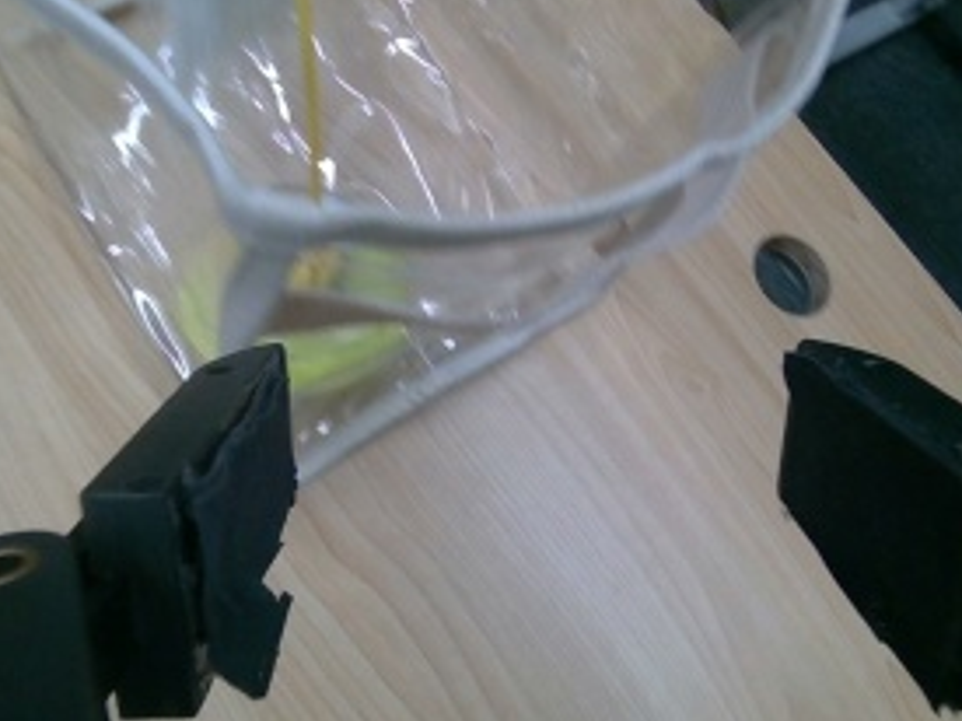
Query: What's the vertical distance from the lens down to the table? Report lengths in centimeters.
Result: 32.6 cm
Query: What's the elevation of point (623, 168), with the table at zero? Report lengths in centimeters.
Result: 0.0 cm
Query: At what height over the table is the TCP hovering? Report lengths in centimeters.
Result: 22.4 cm
